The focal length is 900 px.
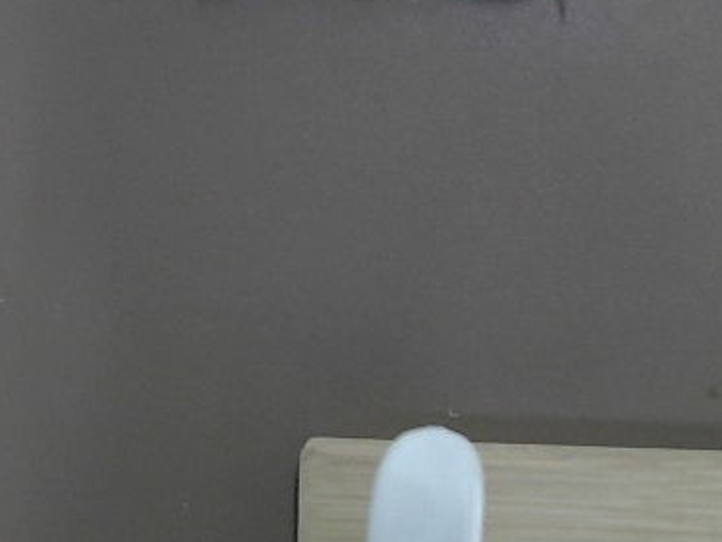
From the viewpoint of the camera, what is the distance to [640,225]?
0.271m

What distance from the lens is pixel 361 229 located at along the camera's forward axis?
0.275 metres

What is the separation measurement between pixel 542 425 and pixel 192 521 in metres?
0.110

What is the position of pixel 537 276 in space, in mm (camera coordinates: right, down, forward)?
(53, 2, 272)

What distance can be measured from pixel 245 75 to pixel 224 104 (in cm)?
1.1

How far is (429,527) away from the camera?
0.144 m

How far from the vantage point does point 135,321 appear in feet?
0.912

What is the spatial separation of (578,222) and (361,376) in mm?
80

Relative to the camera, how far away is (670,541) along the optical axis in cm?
24.7

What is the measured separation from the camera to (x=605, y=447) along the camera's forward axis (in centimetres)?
27.0

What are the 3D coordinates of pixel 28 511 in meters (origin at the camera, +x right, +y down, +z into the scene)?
(-0.104, 0.075, 0.277)

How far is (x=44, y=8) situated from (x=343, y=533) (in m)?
0.186

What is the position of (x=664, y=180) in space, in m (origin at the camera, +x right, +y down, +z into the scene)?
(0.090, -0.027, 0.271)

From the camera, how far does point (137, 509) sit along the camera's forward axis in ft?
0.903

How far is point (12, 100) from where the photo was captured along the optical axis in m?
0.282

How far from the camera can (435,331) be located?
273mm

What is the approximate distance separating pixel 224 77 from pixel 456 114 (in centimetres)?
7.3

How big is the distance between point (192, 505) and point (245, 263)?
7.6cm
